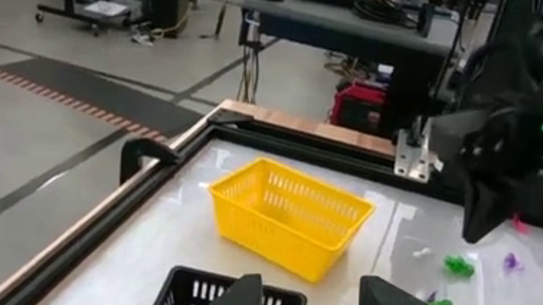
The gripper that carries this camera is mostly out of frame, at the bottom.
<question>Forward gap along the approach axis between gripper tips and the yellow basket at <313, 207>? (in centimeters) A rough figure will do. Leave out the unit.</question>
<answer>42</answer>
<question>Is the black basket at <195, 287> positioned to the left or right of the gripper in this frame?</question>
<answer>left</answer>
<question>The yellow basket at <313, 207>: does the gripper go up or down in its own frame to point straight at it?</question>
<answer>down</answer>
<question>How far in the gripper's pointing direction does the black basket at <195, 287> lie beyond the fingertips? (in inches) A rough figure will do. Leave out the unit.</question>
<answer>10</answer>
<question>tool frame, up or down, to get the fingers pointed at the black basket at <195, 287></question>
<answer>down</answer>
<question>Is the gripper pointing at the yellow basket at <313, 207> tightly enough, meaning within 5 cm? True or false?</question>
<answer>false</answer>
